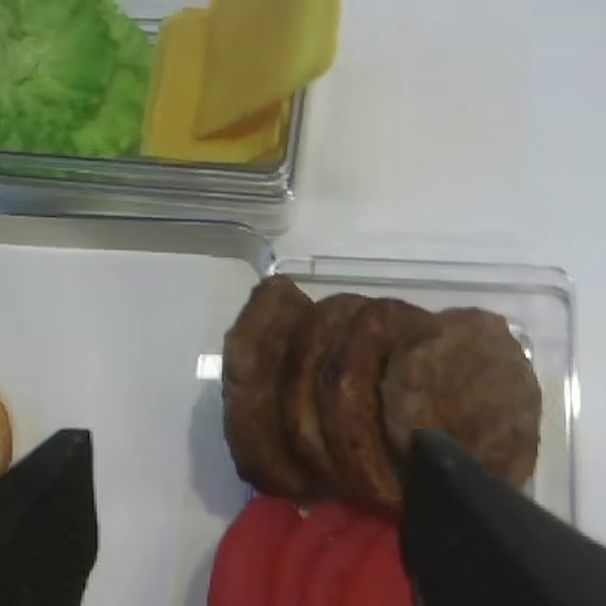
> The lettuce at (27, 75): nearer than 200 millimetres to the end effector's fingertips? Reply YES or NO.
NO
